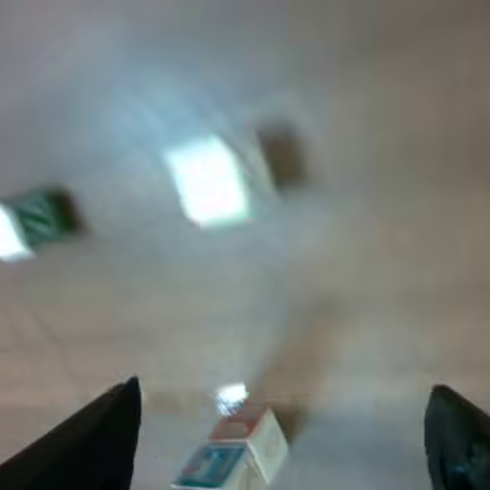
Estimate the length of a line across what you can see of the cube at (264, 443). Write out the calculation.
True span ≈ 3.9 cm
Endpoints: (230, 416), (285, 459)
Span in the image = √((285 - 230)² + (459 - 416)²) = 70 px
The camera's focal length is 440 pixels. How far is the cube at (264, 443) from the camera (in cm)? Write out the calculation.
Distance from the camera = focal length · true span / span in the image = 440 · 3.9 / 70 = 24.5 cm
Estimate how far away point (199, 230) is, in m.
0.229
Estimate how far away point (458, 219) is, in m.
0.177
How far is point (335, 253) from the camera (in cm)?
20.4
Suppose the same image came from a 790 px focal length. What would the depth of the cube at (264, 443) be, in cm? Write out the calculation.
Distance from the camera = focal length · true span / span in the image = 790 · 3.9 / 70 = 44.0 cm
